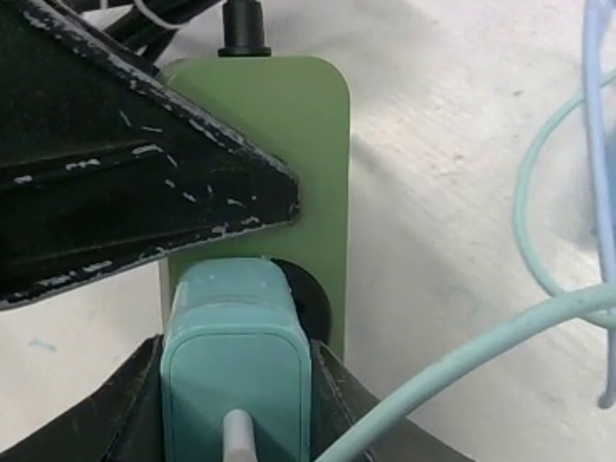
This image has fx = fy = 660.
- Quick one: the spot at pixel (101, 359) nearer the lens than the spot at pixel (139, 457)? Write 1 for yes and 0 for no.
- 0
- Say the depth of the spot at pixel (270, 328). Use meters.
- 0.116 meters.
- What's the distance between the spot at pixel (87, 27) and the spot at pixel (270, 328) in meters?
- 0.068 meters.
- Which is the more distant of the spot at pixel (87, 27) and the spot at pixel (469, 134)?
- The spot at pixel (469, 134).
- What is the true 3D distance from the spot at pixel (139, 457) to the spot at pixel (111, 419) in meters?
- 0.007 meters.
